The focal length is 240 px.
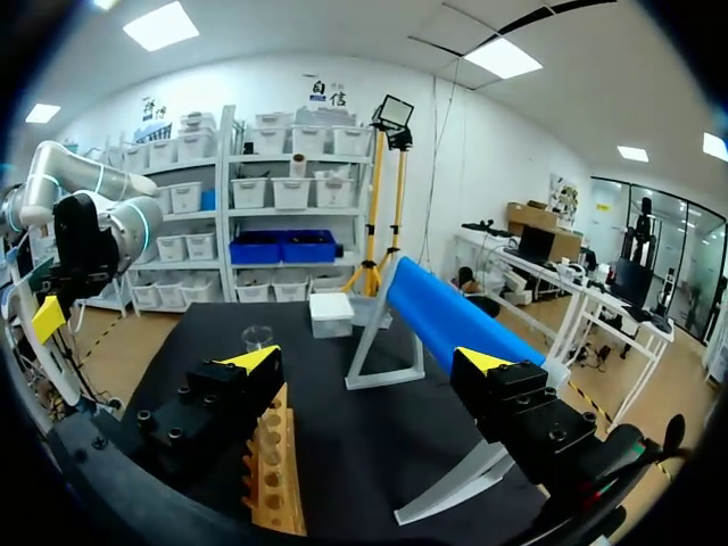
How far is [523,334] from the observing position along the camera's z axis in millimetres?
1911

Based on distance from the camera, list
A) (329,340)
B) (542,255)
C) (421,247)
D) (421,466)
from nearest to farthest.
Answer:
(421,466) → (329,340) → (542,255) → (421,247)

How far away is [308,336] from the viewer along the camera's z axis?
585 mm

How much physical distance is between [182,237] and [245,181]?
29.37 inches

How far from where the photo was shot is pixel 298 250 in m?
1.78

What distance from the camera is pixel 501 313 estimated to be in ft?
7.69

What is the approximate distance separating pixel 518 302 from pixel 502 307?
0.787 feet

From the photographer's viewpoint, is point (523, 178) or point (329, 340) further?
point (523, 178)

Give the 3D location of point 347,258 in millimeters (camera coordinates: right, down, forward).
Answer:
(-182, -66, 2013)

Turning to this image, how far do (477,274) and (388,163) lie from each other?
1664 mm

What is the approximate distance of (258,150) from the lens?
159.2cm

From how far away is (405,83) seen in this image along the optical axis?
6.724 ft

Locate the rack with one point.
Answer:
(273,466)

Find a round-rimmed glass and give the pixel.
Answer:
[258, 337]

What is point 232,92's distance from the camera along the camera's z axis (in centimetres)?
163.2

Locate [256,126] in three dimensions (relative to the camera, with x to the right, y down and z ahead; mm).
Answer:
(-890, -1105, 1513)

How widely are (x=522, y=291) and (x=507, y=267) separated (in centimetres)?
39.4

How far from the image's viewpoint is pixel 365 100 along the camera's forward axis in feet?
6.65

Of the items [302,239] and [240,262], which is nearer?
[240,262]
